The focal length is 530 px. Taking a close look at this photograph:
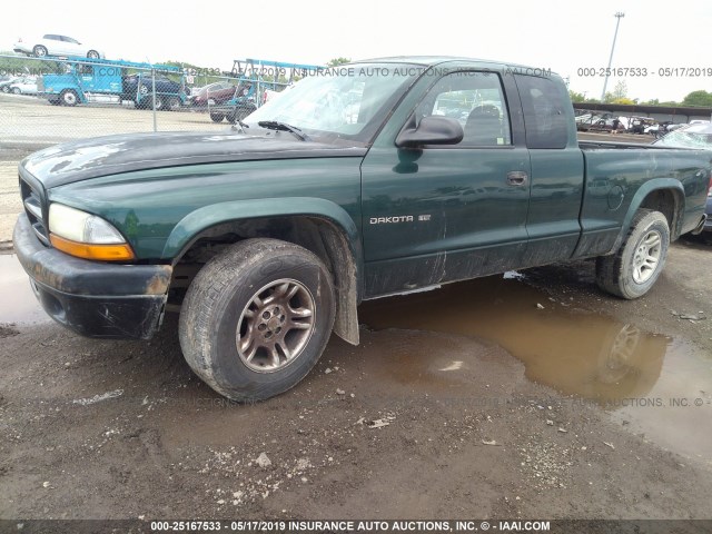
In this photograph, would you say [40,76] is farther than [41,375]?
Yes

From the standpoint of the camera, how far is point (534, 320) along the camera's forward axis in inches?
168

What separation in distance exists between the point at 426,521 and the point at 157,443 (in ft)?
4.19

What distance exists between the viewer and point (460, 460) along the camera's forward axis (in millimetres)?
2490

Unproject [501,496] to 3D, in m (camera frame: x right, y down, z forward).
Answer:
(0.62, 0.98, 2.27)

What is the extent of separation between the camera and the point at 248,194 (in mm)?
2539

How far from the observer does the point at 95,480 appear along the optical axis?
87.7 inches

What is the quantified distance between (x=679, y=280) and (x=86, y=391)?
5.46 metres

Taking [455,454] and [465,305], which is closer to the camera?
[455,454]

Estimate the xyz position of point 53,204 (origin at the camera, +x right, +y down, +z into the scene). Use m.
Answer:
(-1.37, -0.29, 2.41)

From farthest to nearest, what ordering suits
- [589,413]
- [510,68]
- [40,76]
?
[40,76] > [510,68] > [589,413]

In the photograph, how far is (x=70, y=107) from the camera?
1959cm

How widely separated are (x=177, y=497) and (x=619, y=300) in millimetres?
4156

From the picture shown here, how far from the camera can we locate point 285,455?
2436 mm

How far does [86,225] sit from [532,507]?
2256 millimetres

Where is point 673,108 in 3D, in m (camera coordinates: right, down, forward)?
(15.47, -7.72, 25.80)

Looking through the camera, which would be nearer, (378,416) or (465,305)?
(378,416)

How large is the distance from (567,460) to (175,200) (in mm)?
2206

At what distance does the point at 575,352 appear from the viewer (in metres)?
3.73

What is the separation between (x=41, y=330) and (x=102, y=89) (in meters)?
19.7

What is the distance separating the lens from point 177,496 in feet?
7.05

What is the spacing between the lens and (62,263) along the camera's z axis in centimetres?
239

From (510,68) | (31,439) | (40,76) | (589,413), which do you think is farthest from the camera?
(40,76)
